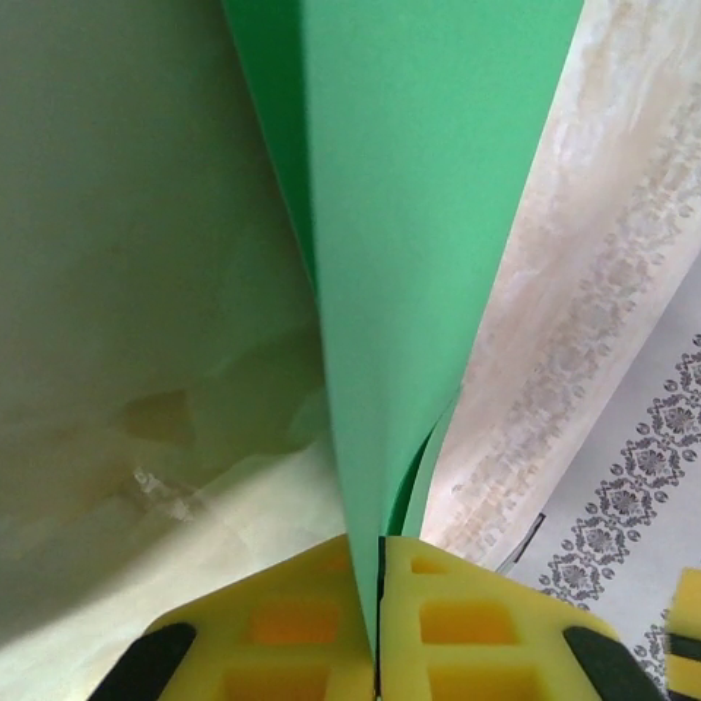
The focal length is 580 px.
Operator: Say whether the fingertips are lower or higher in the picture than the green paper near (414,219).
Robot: Lower.
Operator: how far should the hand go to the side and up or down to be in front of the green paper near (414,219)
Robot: Right by 5 millimetres / up by 53 millimetres.
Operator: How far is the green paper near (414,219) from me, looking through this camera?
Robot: 84 millimetres.
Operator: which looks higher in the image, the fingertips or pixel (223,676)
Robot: The fingertips.
